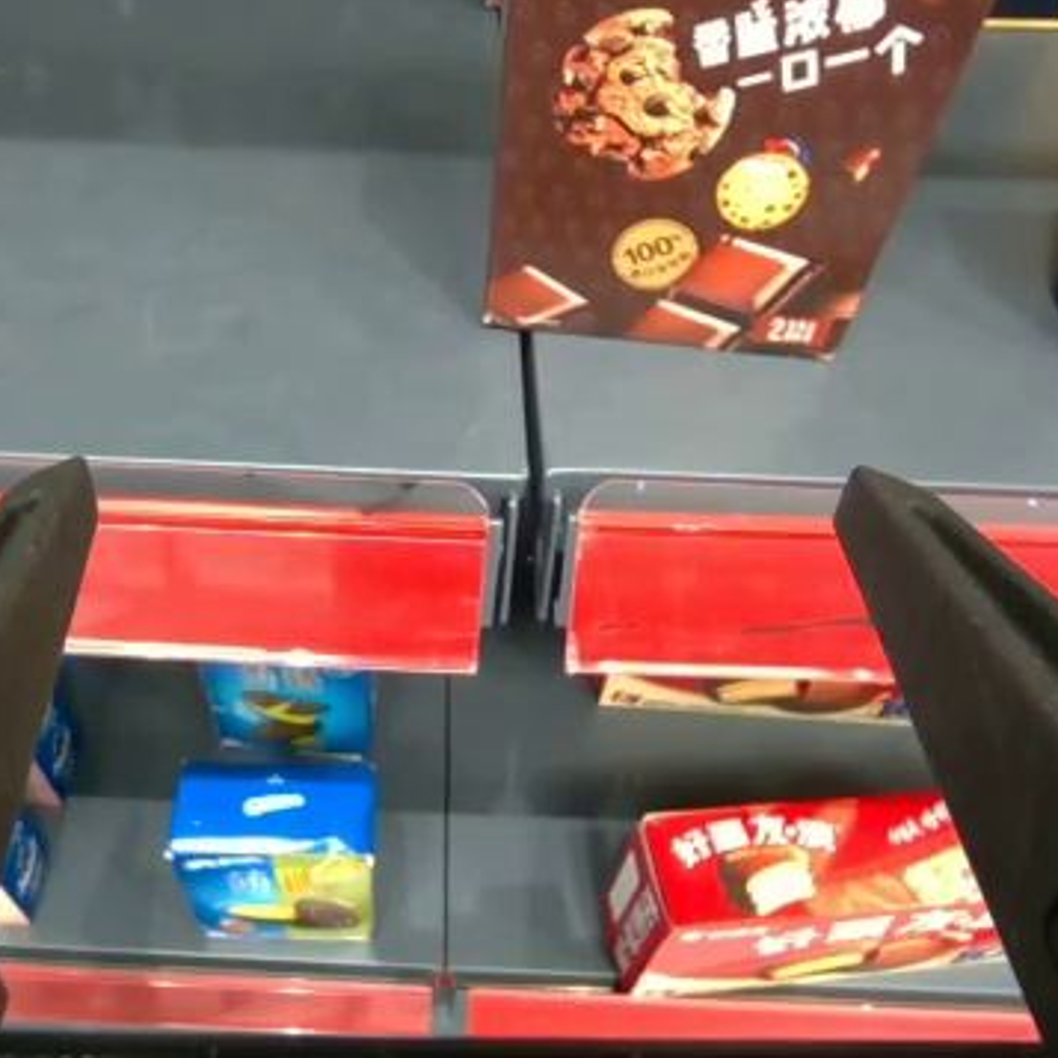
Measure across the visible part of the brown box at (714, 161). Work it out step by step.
Actual size ≈ 8.7 cm
Edge pixels: (498, 146), (914, 175)
Size in the image = √((914 − 498)² + (175 − 146)²) = 417 px
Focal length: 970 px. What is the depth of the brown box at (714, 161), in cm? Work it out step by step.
Distance = focal length × actual size / size in the image = 970 × 8.7 / 417 = 20.2 cm
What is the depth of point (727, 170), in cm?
20.7
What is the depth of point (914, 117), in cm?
19.2
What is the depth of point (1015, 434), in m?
0.225
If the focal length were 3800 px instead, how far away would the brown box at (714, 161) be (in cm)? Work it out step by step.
Distance = focal length × actual size / size in the image = 3800 × 8.7 / 417 = 79.3 cm
